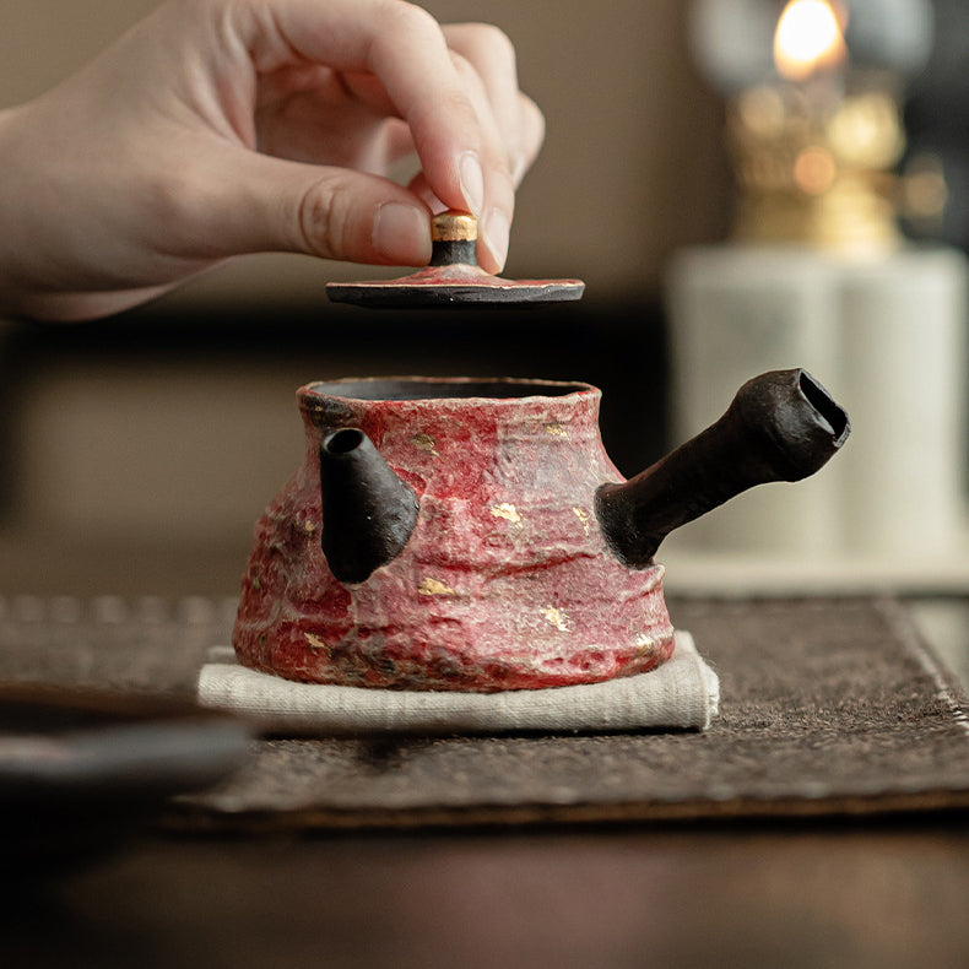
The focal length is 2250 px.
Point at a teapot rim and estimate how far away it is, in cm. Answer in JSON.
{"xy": [439, 390], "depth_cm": 50.9}
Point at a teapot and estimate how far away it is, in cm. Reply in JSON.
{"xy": [493, 531], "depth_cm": 46.0}
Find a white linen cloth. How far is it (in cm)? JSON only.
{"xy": [466, 710], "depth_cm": 45.2}
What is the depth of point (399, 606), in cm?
45.6
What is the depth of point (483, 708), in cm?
45.1
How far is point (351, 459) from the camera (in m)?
0.442
